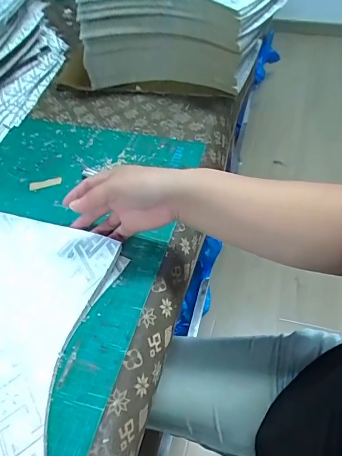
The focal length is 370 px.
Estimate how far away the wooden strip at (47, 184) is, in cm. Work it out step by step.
Endpoints: (29, 187), (61, 181)
Real size ≈ 4.7 cm
Size in the image = sqrt((61 - 29)^2 + (187 - 181)^2) = 33 px
Depth = focal length * real size / size in the image = 370 * 4.7 / 33 = 52.7 cm
